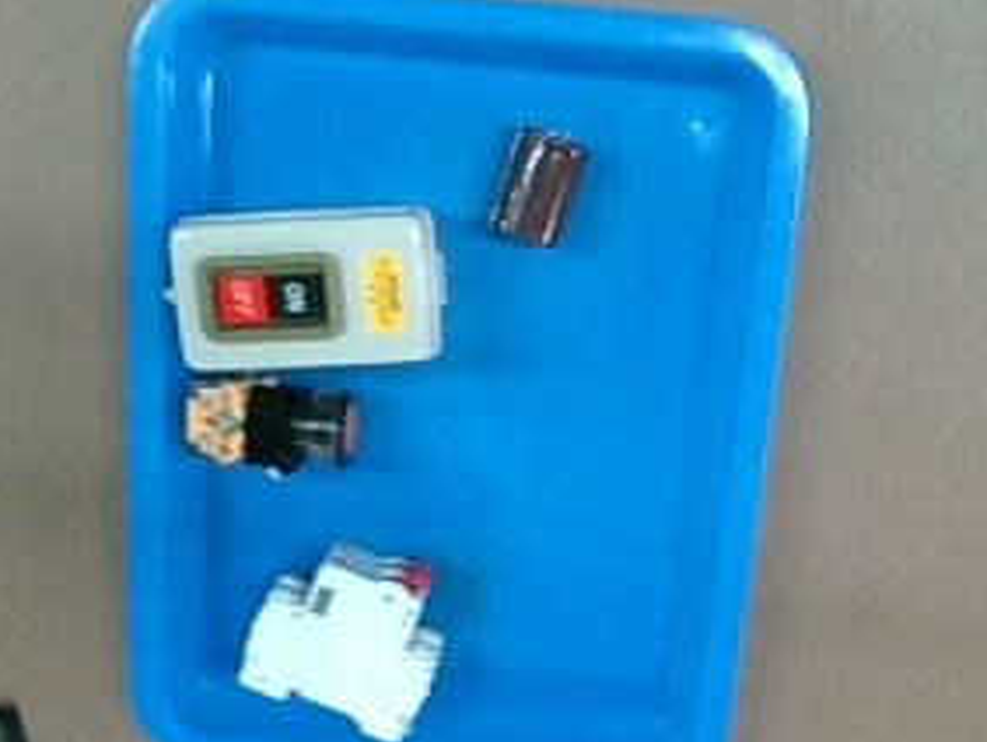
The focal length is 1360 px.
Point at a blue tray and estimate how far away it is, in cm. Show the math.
Location: (568, 460)
Endpoints: (131, 363), (769, 421)
Apparent span = √((769 - 131)² + (421 - 363)²) = 641 px
Physical span ≈ 26.3 cm
Distance from the camera = focal length · physical span / apparent span = 1360 · 26.3 / 641 = 55.8 cm
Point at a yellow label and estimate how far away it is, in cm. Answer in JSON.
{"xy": [383, 267], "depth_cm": 51.8}
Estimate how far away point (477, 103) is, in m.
0.547
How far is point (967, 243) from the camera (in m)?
0.562
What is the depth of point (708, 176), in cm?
55.3
